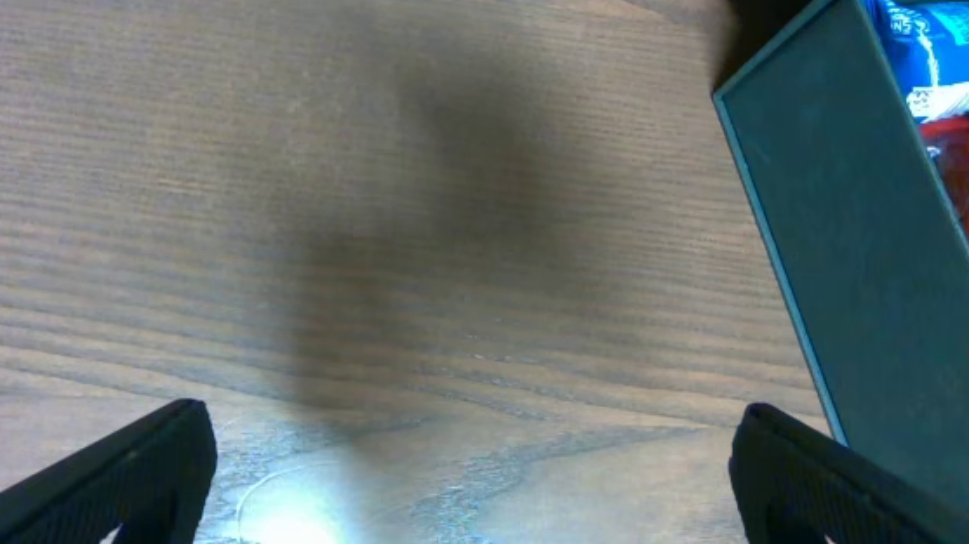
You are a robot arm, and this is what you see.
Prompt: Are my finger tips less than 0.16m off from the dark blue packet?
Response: no

